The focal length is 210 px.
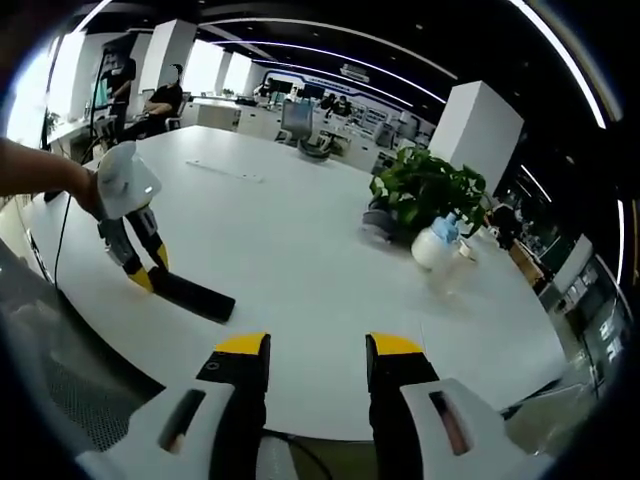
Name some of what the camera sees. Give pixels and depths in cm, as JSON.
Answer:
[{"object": "white bottle", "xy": [436, 245], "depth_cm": 46.8}, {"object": "potted green plant", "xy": [428, 190], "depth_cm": 47.9}]

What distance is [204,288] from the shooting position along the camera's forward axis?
27.1 centimetres

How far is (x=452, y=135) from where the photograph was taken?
228.7 centimetres

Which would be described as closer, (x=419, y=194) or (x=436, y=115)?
(x=419, y=194)

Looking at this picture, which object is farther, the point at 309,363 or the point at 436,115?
the point at 436,115

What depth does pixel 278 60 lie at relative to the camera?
4.44 metres

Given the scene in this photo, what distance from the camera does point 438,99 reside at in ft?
12.77

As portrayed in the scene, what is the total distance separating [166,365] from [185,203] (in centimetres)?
37.6

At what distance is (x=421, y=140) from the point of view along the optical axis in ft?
17.03

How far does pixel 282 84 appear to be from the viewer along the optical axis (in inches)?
171.87

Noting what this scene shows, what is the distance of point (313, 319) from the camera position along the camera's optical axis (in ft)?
1.00

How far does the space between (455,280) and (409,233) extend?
20.3 cm

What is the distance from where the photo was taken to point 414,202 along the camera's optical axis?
0.51 metres

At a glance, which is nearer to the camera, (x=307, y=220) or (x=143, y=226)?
(x=143, y=226)

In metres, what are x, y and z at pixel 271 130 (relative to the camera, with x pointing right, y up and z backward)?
(-0.629, 1.462, -2.498)

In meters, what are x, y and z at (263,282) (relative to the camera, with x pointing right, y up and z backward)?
(-0.090, -0.069, -0.331)

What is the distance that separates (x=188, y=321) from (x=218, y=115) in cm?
361.7

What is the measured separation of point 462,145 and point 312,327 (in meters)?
2.99
